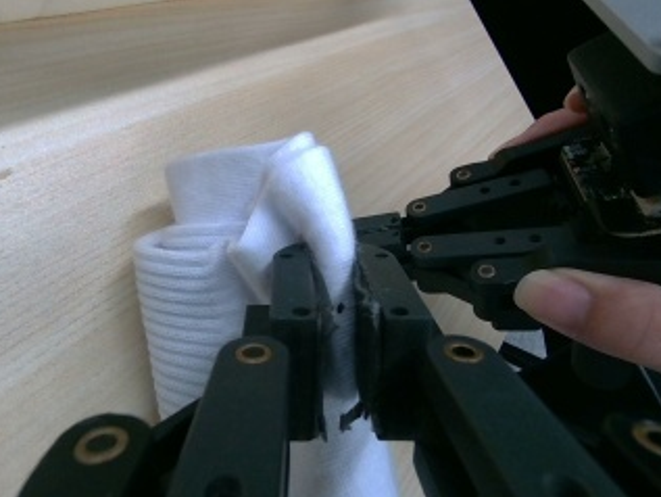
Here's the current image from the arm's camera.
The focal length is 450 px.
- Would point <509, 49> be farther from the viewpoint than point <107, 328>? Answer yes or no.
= yes
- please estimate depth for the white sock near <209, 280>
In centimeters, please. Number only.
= 11.6
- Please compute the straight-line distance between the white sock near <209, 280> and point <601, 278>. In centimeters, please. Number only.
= 10.3
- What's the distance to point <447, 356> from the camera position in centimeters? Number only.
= 7.1
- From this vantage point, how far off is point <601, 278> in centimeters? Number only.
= 12.4
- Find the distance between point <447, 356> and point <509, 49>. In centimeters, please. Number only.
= 48.4
